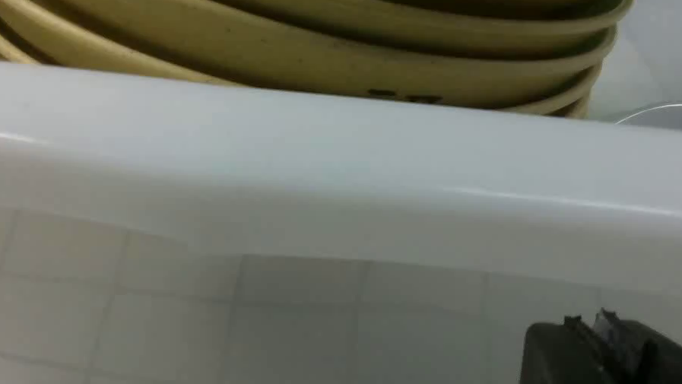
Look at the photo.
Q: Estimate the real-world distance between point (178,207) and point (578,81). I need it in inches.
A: They're about 4.4 in apart.
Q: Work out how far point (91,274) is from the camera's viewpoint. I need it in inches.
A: About 5.4 in from the camera.
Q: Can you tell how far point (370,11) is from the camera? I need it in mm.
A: Roughly 131 mm from the viewpoint.
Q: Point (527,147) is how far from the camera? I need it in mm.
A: Maybe 104 mm.
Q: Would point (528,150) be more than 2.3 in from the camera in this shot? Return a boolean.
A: True
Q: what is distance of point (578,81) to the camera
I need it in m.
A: Roughly 0.169 m.
